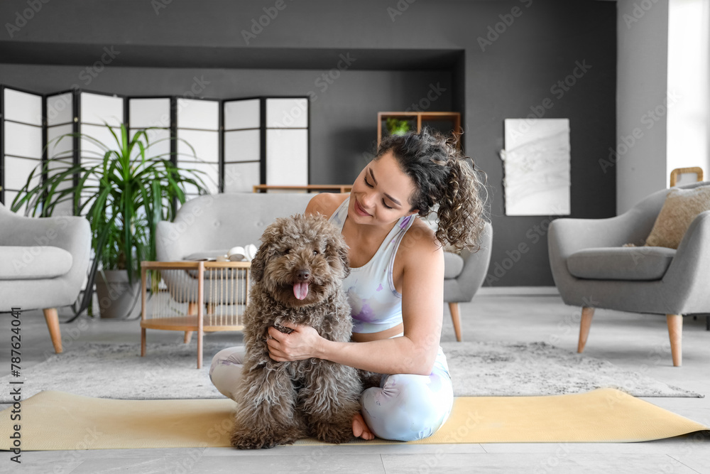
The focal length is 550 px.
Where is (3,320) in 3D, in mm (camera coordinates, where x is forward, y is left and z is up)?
(4418, 2813, -666)

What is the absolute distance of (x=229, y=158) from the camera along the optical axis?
7453mm

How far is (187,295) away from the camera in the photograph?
321 centimetres

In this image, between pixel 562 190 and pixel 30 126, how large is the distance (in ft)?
21.5

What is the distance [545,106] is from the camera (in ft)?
21.4

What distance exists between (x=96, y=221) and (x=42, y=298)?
1360mm

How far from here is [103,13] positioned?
629 centimetres

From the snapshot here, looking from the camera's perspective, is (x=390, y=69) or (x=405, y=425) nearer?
(x=405, y=425)

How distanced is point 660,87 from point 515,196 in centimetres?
183

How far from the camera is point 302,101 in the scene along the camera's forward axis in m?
7.34

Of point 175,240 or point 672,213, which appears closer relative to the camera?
point 672,213

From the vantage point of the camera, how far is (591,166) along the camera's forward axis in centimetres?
651

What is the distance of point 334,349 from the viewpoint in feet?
4.41

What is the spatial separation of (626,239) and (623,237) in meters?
0.02

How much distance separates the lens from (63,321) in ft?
13.9

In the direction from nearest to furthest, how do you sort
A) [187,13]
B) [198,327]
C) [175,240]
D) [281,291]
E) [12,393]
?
[281,291] < [12,393] < [198,327] < [175,240] < [187,13]

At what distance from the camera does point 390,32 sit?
6.52m

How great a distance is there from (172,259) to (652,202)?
121 inches

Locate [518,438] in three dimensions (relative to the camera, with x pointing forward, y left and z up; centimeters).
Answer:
(155, -46, -56)

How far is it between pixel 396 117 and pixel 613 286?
14.9 ft

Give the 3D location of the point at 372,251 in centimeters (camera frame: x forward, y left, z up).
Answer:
(154, -5, -4)

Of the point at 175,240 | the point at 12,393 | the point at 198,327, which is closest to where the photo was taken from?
the point at 12,393

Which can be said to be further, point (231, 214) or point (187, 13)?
point (187, 13)
